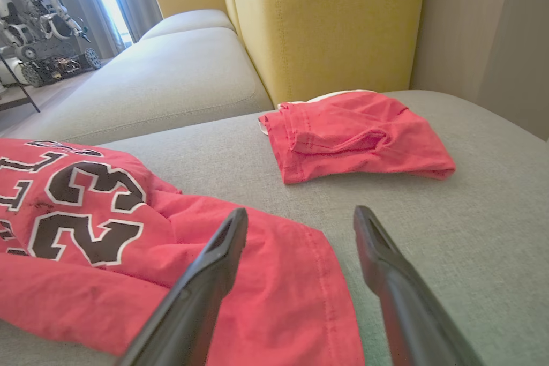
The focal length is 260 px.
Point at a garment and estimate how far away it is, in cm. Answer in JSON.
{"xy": [60, 291], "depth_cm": 15.6}
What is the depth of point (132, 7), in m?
2.856
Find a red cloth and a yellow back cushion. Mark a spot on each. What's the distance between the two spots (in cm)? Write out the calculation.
Red cloth: at (355, 135), depth ≈ 24.5 cm
Yellow back cushion: at (329, 34), depth ≈ 48.9 cm
Offset across the image ≈ 24.4 cm
Depth offset = 48.9 - 24.5 = 24.4 cm
Straight-line distance = √(offset across the image² + depth offset²) = √(24.4² + 24.4²) = 34.5 cm
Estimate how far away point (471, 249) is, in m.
0.189
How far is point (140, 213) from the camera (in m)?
0.193
